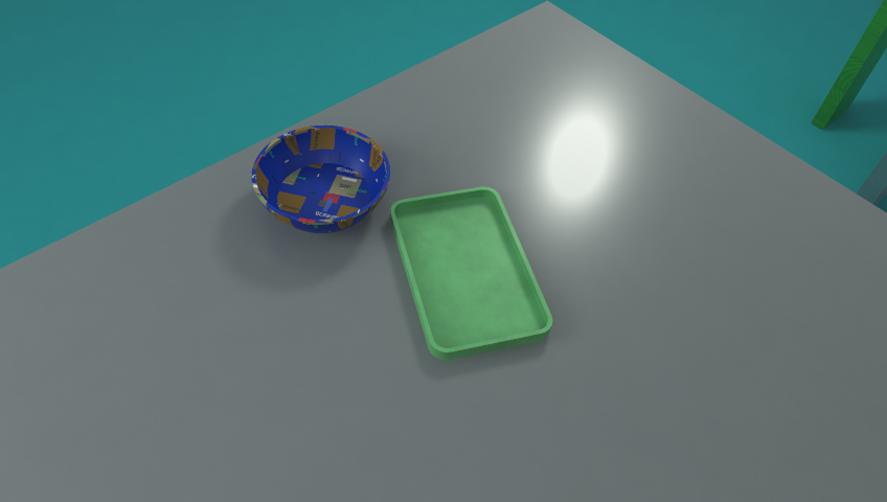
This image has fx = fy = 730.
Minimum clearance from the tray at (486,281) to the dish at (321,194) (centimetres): 1.4 centimeters
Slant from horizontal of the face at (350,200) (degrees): 0°
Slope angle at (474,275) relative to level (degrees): 0°
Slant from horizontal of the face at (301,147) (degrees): 63°
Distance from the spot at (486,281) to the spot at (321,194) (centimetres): 21.4 centimeters
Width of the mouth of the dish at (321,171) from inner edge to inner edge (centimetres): 13.9 centimeters
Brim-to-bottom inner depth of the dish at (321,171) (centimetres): 3.8 centimeters
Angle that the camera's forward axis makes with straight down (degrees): 39°
